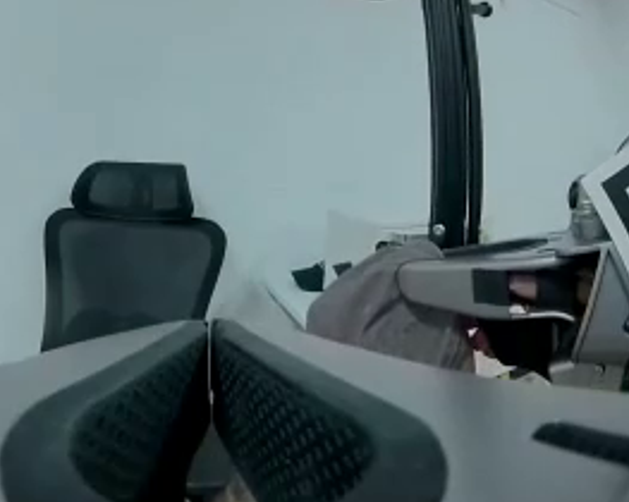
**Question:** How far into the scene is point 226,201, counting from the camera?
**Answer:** Point 226,201 appears at a camera distance of 124.1 cm.

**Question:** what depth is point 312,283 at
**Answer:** From the lens, point 312,283 is about 127.8 cm away.

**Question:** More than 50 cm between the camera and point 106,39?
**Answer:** Yes.

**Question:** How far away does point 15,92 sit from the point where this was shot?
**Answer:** Looking through the camera, point 15,92 is about 83.4 cm away.

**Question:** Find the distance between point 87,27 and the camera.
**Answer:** From the viewpoint of this photo, point 87,27 is 87.7 cm away.

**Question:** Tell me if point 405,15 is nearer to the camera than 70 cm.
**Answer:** No.

